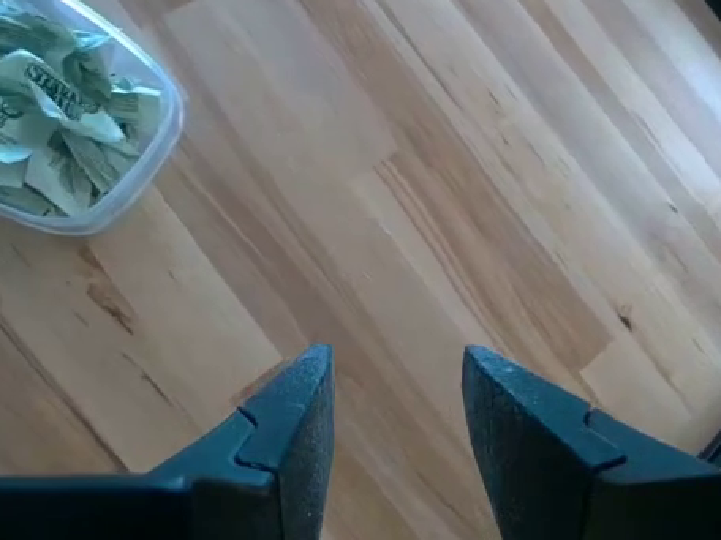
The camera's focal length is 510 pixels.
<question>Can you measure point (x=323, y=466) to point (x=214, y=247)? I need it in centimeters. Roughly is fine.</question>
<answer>20 centimeters</answer>
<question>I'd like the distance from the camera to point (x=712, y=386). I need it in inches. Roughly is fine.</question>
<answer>13 inches</answer>
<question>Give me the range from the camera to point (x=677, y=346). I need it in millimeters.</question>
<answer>321 millimeters</answer>
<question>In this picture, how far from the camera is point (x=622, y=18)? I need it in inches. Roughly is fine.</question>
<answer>14 inches</answer>
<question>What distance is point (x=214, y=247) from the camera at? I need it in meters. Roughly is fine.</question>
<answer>0.27 meters</answer>
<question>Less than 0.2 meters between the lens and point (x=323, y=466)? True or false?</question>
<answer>true</answer>
